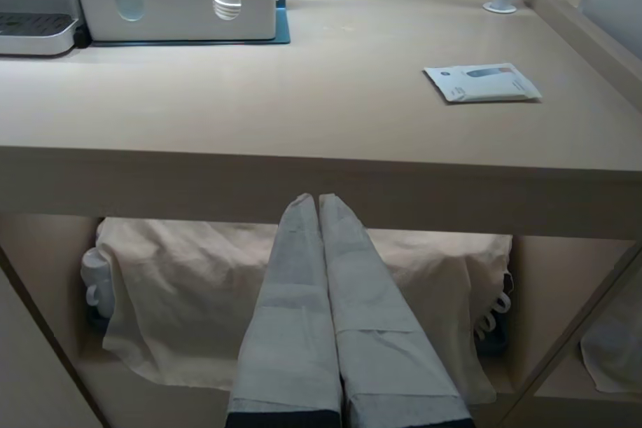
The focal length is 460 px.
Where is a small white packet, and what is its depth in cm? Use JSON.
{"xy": [491, 82], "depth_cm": 58.4}
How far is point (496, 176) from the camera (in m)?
0.472
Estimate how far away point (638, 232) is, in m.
0.525
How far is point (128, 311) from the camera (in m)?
0.838
